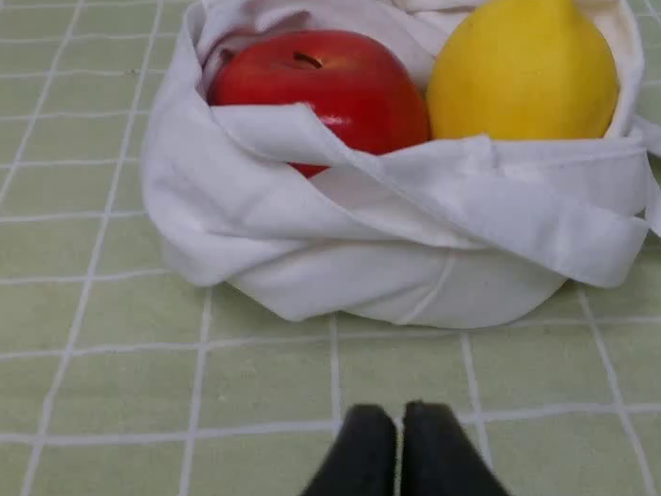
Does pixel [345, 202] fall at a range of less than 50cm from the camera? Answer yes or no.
Yes.

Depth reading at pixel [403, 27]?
Approx. 35cm.

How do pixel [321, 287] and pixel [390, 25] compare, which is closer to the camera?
Pixel [321, 287].

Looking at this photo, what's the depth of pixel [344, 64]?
Approx. 30cm.

